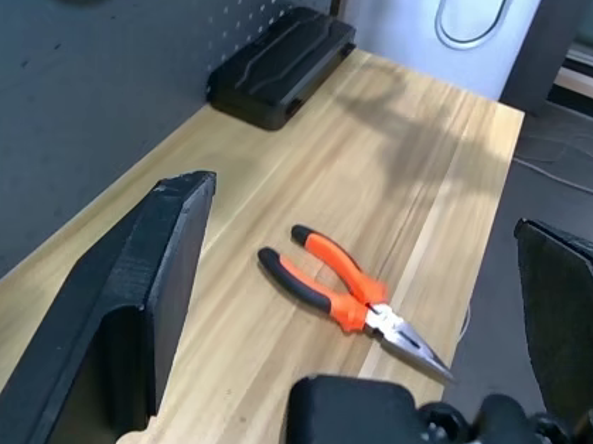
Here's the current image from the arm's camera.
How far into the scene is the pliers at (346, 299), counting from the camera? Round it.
Relative to the camera, the pliers at (346, 299) sits at a depth of 0.39 m.
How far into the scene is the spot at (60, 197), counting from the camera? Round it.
Relative to the camera, the spot at (60, 197) sits at a depth of 0.39 m.
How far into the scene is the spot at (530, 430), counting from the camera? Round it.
Relative to the camera, the spot at (530, 430) sits at a depth of 0.07 m.
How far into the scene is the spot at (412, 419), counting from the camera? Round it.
Relative to the camera, the spot at (412, 419) sits at a depth of 0.06 m.
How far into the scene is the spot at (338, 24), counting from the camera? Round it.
Relative to the camera, the spot at (338, 24) sits at a depth of 0.62 m.
